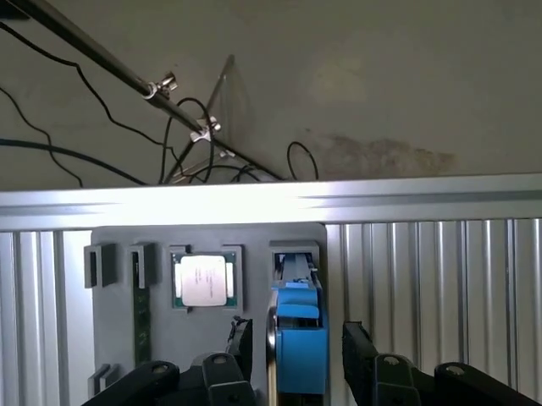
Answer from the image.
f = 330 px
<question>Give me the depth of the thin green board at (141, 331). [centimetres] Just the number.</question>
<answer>27.6</answer>
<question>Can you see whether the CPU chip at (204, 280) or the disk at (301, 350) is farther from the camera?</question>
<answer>CPU chip</answer>
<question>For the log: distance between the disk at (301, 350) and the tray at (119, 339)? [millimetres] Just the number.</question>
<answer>224</answer>
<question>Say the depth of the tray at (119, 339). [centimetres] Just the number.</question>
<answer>29.2</answer>
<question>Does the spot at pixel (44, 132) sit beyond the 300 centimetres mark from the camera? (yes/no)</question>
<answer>no</answer>
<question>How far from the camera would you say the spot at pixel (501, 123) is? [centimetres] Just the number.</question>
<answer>109.2</answer>
